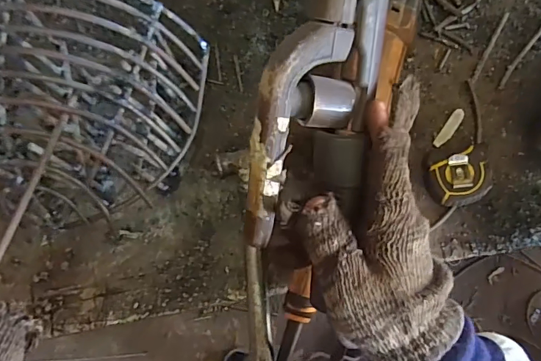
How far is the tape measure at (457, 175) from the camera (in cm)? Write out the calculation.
Edge pixels: (424, 175), (491, 175)
True size ≈ 6.7 cm
Size in the image = 491 − 424 = 67 px
Focal length ≈ 450 px
Depth = focal length × true size / size in the image = 450 × 6.7 / 67 = 45.0 cm
